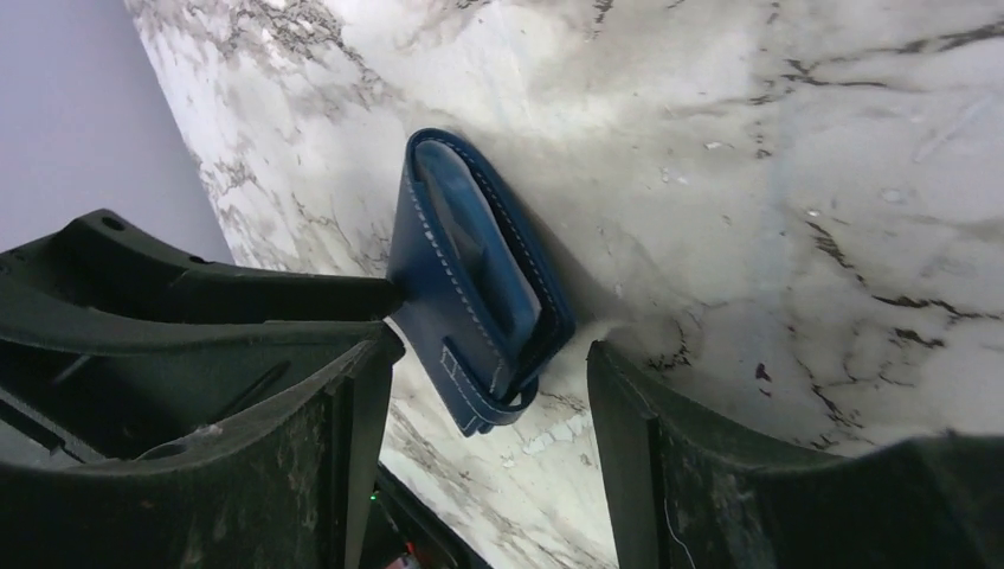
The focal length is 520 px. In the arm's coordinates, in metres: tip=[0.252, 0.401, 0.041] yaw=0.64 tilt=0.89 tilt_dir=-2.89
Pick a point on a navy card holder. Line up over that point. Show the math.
Navy card holder: at (482, 319)
Going straight down, the gripper lands at: (497, 346)
Offset right in the picture ≈ -0.008 m
Offset up in the picture ≈ 0.006 m
Picture right, in the arm's axes = (cos(yaw), sin(yaw)) = (cos(0.64), sin(0.64)) = (0.802, 0.597)
Picture up, in the arm's axes = (-sin(yaw), cos(yaw)) = (-0.597, 0.802)
Move = offset right · picture right + offset up · picture up = -0.008 · (0.802, 0.597) + 0.006 · (-0.597, 0.802) = (-0.010, 0.000) m
New position = tip + move = (0.252, 0.401) + (-0.010, 0.000) = (0.242, 0.401) m
Length of the move = √((-0.010)² + 0.000²) = 0.010 m
Lined up to begin with (within 0.02 m)? 0.010 < 0.02, so yes
